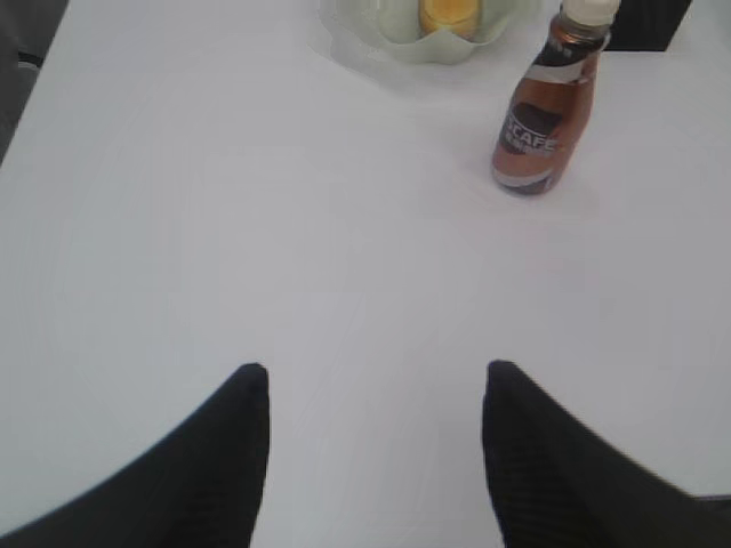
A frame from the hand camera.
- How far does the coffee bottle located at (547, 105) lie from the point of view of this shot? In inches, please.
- 15 in from the camera.
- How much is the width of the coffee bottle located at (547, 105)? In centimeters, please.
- 5 cm, roughly.
